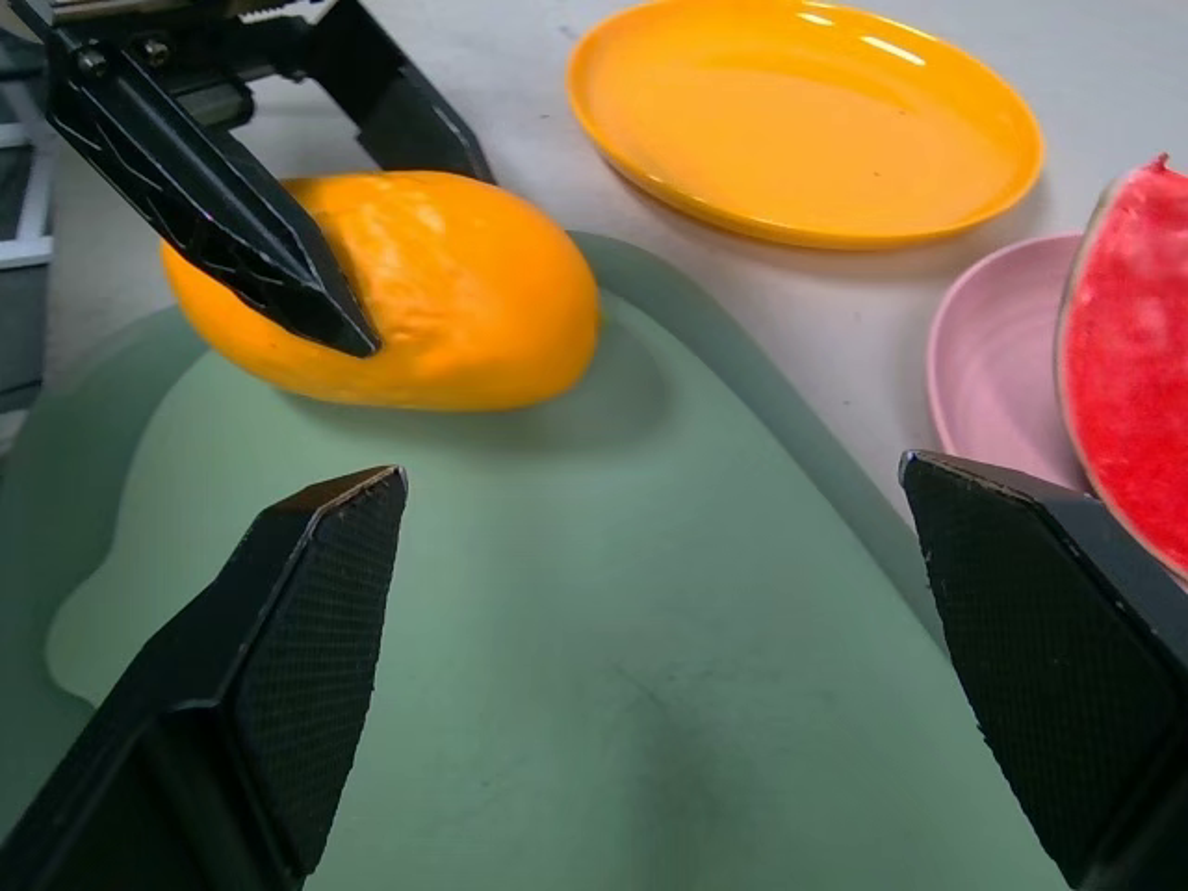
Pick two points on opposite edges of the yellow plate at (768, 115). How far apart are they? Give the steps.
True size ≈ 19.1 cm
Edges: (568, 75), (1039, 169)
Size in pixels = √((1039 - 568)² + (169 - 75)²) = 480 px
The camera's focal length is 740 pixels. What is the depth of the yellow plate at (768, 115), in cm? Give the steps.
Depth = focal length × true size / size in pixels = 740 × 19.1 / 480 = 29.4 cm
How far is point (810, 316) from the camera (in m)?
0.24
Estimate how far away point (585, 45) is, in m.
0.32
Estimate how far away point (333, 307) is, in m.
0.15
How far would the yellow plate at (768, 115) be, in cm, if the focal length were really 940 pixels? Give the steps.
Depth = focal length × true size / size in pixels = 940 × 19.1 / 480 = 37.4 cm
